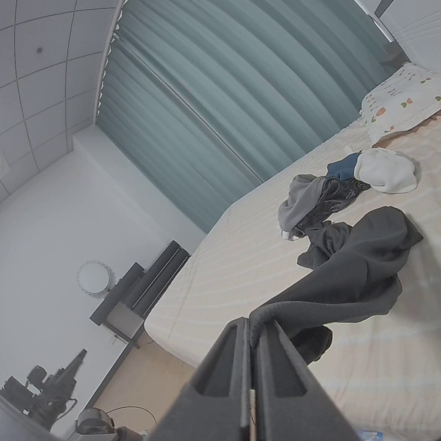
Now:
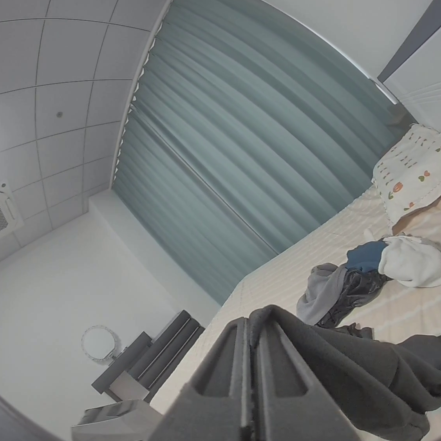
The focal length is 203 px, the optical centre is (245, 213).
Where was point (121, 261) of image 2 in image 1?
[109, 197]
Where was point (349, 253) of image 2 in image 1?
[329, 166]
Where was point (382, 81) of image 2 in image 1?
[378, 17]
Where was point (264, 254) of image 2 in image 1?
[250, 183]
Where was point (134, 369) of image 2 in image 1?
[129, 299]
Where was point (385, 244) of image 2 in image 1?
[362, 152]
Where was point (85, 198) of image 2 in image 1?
[69, 136]
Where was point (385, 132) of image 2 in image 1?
[378, 70]
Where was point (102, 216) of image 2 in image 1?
[88, 153]
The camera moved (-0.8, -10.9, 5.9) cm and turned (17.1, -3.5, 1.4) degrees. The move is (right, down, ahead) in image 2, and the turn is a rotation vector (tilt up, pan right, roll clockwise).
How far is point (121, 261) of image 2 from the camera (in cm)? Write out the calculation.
Same point in image 1: (109, 197)
Lens distortion: too large to triangulate
Estimated depth ≈ 300.1 cm
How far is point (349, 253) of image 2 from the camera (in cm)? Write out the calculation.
Same point in image 1: (329, 166)
Lens distortion: too large to triangulate
Estimated depth ≈ 64.2 cm
